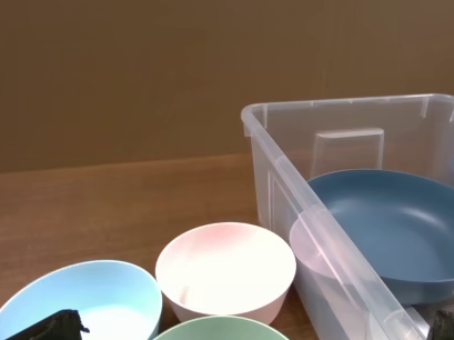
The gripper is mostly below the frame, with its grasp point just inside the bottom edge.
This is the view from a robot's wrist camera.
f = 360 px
### The dark blue round bowl @ 427,237: left or right of the hand?
Right

### If the end effector travels 0.1 m straight along where it's pointed, does it stop short of the pale pink cup @ 225,268?
Yes

### Horizontal alignment with the light blue bowl @ 104,288 requires moving which way, left or right?
Left

### Looking at the image, how far left or right of the fingertips is the pale pink cup @ 225,268?
Left by 0.03 m

### Is the dark blue round bowl @ 427,237 beyond where the jaws end up after a 0.6 m advance along their pointing direction?
No

### How far is the light blue bowl @ 104,288 in front of your fingers, counting only the direction they point?
0.18 m

